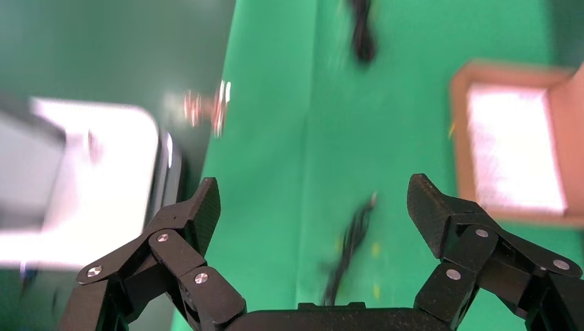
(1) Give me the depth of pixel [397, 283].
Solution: 44.2 centimetres
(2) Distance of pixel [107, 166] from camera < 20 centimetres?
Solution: No
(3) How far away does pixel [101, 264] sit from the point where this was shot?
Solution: 8.9 centimetres
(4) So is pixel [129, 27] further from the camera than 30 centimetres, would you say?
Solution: Yes
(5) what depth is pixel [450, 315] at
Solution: 6.9 centimetres
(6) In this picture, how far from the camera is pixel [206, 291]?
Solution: 7.7 centimetres
